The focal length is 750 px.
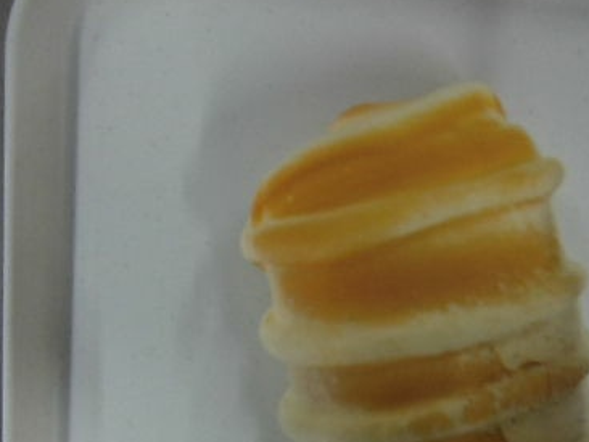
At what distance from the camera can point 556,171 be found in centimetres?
13.9

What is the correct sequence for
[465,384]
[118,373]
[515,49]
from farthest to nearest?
[118,373], [515,49], [465,384]

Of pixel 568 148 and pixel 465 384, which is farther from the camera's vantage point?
pixel 568 148

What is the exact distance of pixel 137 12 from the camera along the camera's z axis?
174 mm

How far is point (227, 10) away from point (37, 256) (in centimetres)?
7.4

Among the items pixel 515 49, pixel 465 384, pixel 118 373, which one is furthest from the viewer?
pixel 118 373

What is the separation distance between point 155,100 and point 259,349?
0.208ft

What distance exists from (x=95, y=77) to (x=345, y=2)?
5.9 centimetres

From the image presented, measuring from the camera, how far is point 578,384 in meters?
0.137

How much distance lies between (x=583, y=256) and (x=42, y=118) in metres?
0.129

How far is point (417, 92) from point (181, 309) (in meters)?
0.076

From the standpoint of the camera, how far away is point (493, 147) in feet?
0.445

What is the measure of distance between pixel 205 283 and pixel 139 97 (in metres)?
0.046

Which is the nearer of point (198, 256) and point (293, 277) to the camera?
point (293, 277)

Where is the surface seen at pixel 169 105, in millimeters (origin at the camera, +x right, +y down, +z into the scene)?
(-28, -26, 176)

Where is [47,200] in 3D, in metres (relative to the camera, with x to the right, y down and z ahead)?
(-0.058, -0.005, 0.183)

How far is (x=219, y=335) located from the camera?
0.599 feet

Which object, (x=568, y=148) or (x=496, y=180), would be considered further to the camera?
(x=568, y=148)

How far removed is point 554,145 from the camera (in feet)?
0.540

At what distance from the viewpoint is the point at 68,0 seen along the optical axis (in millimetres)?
175

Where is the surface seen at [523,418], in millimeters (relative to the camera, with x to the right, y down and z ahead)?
(42, 36, 134)

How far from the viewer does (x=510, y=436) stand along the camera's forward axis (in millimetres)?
133

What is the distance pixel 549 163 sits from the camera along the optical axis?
0.455 feet
